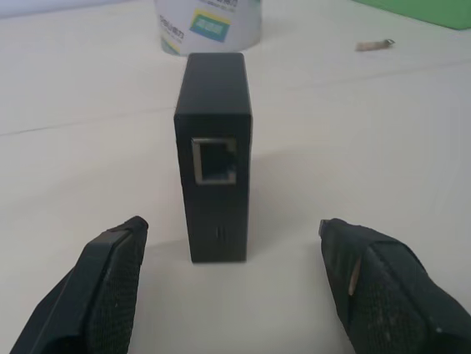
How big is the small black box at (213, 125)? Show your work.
Actual span ≈ 6.9 cm
Edges: (213, 53), (213, 261)
Span in the image = 261 - 53 = 208 px
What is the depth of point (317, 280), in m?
0.10
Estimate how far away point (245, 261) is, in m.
0.11
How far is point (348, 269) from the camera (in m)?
0.08
